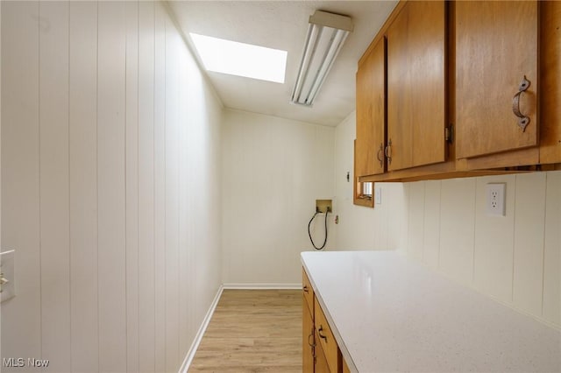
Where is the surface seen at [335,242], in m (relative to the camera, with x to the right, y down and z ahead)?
(0.77, 0.79, 3.42)

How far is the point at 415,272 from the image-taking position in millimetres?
1299

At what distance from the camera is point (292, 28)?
1.48 metres

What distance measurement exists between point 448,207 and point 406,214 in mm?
414

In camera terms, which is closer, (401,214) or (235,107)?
(401,214)

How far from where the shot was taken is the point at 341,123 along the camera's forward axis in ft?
10.6

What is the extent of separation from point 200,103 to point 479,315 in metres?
2.36

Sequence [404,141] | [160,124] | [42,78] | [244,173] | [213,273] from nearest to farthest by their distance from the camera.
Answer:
[42,78]
[404,141]
[160,124]
[213,273]
[244,173]

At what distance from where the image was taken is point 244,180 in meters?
3.45

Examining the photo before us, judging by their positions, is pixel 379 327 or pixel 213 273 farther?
pixel 213 273

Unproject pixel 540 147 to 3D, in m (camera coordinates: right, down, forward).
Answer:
(0.55, -0.08, 0.52)

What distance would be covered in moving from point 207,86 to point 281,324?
256 centimetres

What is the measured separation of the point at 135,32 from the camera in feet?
3.70

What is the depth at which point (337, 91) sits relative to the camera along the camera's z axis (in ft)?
7.31

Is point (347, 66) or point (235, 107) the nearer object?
point (347, 66)

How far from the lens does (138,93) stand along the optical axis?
1.17 m

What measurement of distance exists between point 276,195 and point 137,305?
2.44 m

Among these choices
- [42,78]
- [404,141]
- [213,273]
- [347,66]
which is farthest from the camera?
[213,273]

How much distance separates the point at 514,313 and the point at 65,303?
4.92 ft

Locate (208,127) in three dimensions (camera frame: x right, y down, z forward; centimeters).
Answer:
(-77, -63, 257)

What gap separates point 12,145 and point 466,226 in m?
1.58

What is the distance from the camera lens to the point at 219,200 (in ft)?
10.6

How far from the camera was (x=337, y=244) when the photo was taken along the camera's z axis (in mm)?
3354
